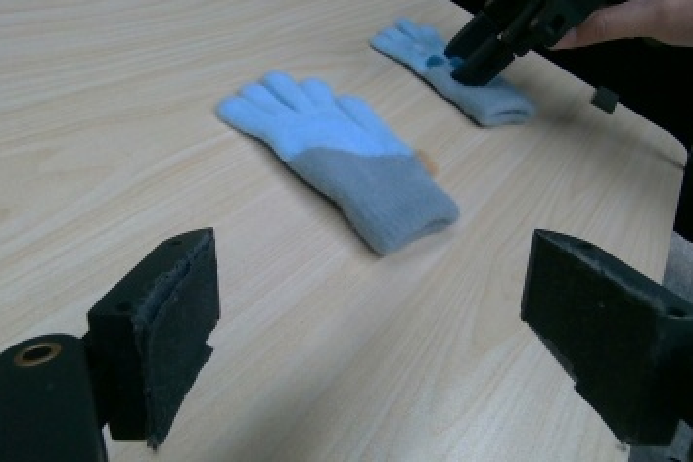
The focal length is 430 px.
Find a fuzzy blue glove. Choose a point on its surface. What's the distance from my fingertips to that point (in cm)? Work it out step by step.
Where the fingertips would meet: pixel (371, 255), depth ≈ 11.4 cm
Fuzzy blue glove: pixel (494, 104), depth ≈ 29.2 cm
Ahead = object depth − fingertip depth = 29.2 − 11.4 = 17.8 cm
Right of the fingertips ≈ 10.0 cm
Down from the fingertips ≈ -9.2 cm
Total distance = √(ahead² + right² + down²) = √(17.8² + 10.0² + (-9.2)²) = 22.4 cm
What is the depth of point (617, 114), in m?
0.378
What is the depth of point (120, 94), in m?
0.214
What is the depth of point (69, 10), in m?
0.247
